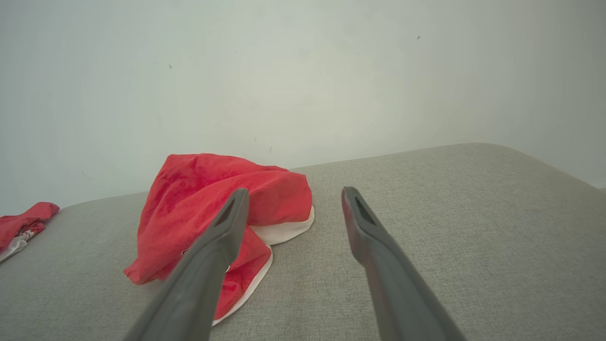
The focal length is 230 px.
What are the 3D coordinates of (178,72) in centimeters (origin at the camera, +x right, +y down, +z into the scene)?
(-30.1, -28.0, 55.1)

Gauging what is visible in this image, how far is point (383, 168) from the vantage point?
398 mm

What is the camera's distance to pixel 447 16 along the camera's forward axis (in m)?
0.472

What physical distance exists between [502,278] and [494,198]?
12.7 cm

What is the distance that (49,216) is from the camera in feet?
1.610

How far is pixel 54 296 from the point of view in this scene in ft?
0.864

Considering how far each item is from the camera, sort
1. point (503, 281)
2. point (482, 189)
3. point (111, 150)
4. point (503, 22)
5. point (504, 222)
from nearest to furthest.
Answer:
1. point (503, 281)
2. point (504, 222)
3. point (482, 189)
4. point (503, 22)
5. point (111, 150)

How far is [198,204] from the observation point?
0.214 m

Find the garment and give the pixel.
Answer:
(213, 208)

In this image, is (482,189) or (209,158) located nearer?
(209,158)

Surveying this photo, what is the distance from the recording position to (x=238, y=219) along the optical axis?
92mm

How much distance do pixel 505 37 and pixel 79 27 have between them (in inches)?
38.20

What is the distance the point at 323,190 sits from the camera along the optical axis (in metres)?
0.362

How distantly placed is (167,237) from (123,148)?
0.614m

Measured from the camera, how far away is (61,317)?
0.238m

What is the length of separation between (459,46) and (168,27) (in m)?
0.650

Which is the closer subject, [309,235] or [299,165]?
[309,235]

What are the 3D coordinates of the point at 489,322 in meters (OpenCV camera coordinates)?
(0.139, 0.100, 0.168)
